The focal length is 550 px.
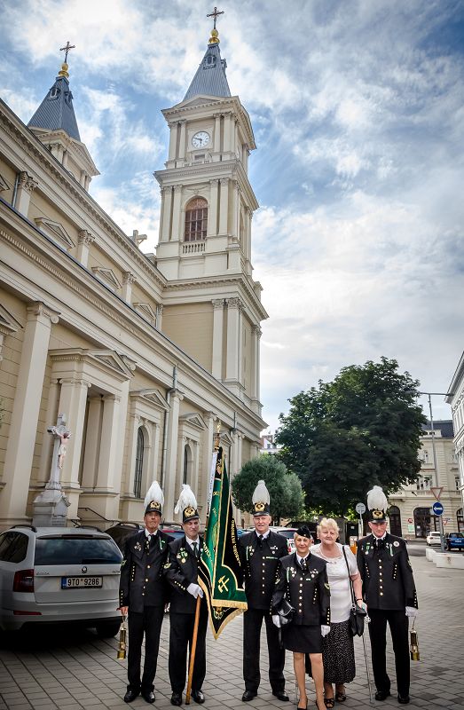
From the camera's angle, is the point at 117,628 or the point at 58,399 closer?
the point at 117,628

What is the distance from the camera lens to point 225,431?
30266 millimetres

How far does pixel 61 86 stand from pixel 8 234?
29.7m

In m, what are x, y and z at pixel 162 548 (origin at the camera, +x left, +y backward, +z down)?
(0.73, -5.81, 2.04)

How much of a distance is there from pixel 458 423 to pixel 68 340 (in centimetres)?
4786

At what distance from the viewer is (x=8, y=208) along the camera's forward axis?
12938mm

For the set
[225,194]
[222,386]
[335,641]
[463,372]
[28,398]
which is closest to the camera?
[335,641]

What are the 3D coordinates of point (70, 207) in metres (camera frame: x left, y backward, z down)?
(6.87, -23.44, -6.28)

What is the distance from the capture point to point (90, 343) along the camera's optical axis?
56.1 ft

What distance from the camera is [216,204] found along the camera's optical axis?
35000 mm

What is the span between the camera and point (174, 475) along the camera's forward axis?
22.9 m

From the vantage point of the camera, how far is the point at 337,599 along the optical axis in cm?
543

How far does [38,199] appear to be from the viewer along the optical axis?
21766 mm

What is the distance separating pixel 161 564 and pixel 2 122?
18106mm

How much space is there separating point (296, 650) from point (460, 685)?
2.18 meters

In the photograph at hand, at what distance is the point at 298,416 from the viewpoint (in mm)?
38188

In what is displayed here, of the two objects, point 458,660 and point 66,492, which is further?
point 66,492

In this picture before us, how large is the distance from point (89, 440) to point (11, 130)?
37.3 feet

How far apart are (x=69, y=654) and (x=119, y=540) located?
536 cm

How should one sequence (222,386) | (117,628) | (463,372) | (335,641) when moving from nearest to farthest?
(335,641) < (117,628) < (222,386) < (463,372)

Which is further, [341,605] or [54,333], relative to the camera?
[54,333]

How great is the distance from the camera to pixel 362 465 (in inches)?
1249

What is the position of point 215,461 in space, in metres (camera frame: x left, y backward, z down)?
(0.19, -6.36, 1.22)
